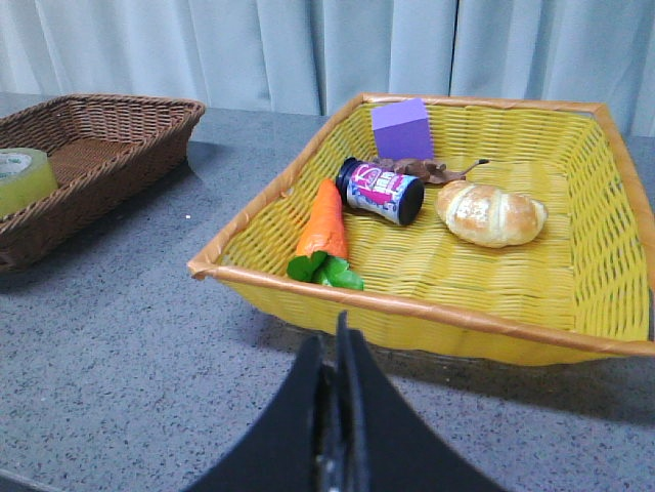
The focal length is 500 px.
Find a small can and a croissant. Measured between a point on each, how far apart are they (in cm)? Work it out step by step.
Small can: at (374, 189), depth ≈ 47.9 cm
Croissant: at (485, 215), depth ≈ 42.6 cm
Offset across the image ≈ 9.3 cm
Depth offset = 47.9 - 42.6 = 5.3 cm
Total distance = √(offset across the image² + depth offset²) = √(9.3² + 5.3²) = 10.7 cm
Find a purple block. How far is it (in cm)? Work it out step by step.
Pixel: (401, 125)
Opposite edges: (375, 136), (428, 127)
Span in pixels = √((428 - 375)² + (136 - 127)²) = 54 px
True span ≈ 5.7 cm
Distance = focal length × true span / span in pixels = 500 × 5.7 / 54 = 52.8 cm
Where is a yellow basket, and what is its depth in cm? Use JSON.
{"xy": [563, 297], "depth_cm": 38.7}
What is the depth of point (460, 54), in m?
0.68
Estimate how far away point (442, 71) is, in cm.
70.1
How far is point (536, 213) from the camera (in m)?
0.43
